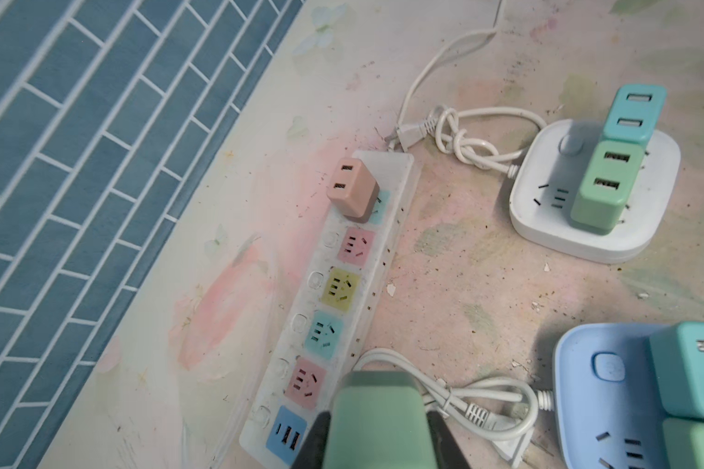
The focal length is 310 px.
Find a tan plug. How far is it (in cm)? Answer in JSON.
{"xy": [353, 188], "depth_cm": 28.2}
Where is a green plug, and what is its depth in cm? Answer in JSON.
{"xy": [380, 452], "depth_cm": 6.8}
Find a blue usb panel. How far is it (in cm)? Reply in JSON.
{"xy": [288, 433], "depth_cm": 27.0}
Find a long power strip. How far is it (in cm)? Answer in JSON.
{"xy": [399, 193], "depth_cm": 31.1}
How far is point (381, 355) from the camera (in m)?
0.276
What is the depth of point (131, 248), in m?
0.490
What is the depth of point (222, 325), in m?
0.392
